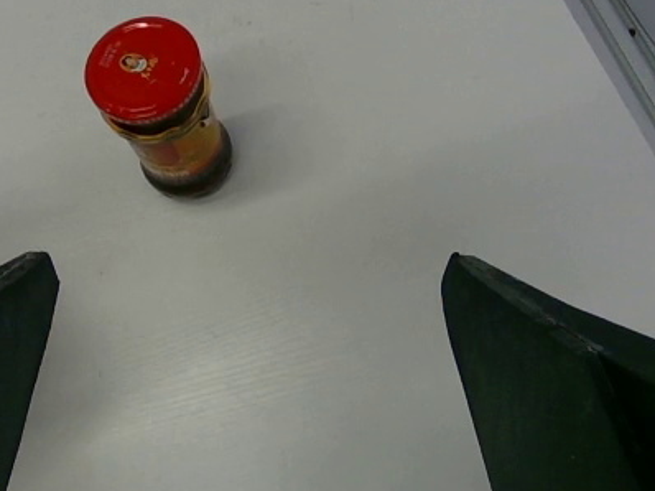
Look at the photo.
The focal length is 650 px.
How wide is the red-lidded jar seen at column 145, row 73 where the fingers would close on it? 57 millimeters
